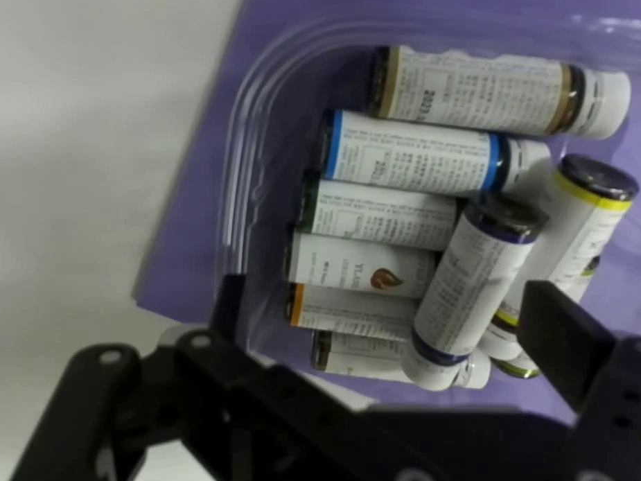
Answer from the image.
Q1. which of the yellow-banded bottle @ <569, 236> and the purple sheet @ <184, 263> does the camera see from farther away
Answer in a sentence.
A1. Comparing how far the yellow-banded bottle @ <569, 236> and the purple sheet @ <184, 263> are from the camera, the farther is the purple sheet.

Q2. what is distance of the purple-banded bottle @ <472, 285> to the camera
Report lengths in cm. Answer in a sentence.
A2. The purple-banded bottle @ <472, 285> has a depth from the camera of 17 cm.

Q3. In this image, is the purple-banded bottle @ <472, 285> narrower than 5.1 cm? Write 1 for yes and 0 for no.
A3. 1

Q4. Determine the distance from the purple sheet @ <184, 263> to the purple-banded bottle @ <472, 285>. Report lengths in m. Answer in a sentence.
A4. Going straight from the purple sheet @ <184, 263> to the purple-banded bottle @ <472, 285> covers 0.13 m.

